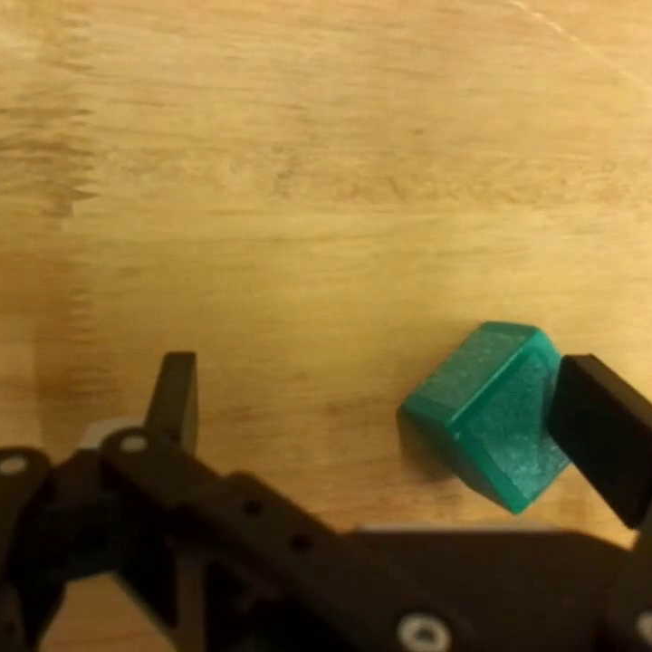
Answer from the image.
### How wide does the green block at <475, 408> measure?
1.5 inches

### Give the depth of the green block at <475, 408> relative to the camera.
6.3 inches

